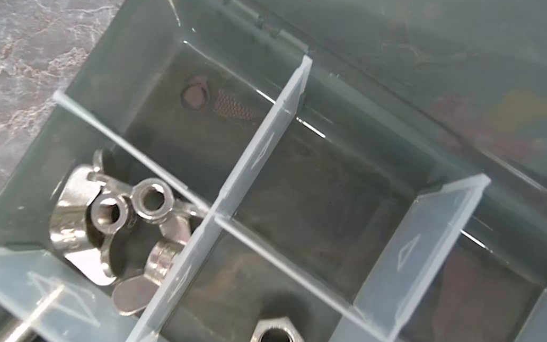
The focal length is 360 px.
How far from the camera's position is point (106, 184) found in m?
0.145

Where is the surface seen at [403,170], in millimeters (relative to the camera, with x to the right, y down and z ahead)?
(59, 0, 169)

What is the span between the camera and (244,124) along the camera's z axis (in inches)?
7.26

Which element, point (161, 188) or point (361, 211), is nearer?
point (161, 188)

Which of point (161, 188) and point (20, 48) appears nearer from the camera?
point (161, 188)

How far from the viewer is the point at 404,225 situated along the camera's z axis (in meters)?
0.171

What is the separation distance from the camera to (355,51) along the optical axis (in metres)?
0.193

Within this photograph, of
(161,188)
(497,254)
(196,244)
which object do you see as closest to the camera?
(196,244)

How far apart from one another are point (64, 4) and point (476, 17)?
0.722 ft

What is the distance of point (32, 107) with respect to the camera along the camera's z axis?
0.187 metres

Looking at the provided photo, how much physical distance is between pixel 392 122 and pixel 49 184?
0.147m

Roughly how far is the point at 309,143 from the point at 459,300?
0.336ft

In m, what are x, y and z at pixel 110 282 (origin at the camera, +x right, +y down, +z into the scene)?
(-0.079, 0.050, 0.163)

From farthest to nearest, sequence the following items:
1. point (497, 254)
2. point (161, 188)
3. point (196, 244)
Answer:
point (497, 254) → point (161, 188) → point (196, 244)

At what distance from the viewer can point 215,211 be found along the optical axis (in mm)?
123

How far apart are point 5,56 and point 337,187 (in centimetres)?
19.1

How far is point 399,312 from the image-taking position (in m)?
0.120

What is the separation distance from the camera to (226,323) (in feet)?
0.553

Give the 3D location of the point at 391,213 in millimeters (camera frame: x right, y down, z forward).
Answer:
(58, 20, 179)

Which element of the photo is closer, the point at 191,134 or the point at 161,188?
the point at 161,188

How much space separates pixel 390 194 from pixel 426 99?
50mm

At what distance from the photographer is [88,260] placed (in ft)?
0.539
